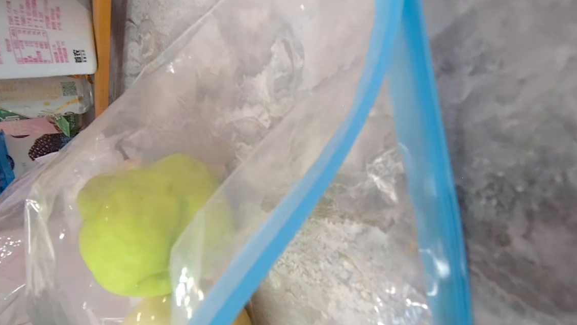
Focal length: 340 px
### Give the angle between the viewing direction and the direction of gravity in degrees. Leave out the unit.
56

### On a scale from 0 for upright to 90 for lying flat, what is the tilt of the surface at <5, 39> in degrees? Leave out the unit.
1

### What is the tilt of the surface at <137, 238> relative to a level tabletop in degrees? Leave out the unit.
67

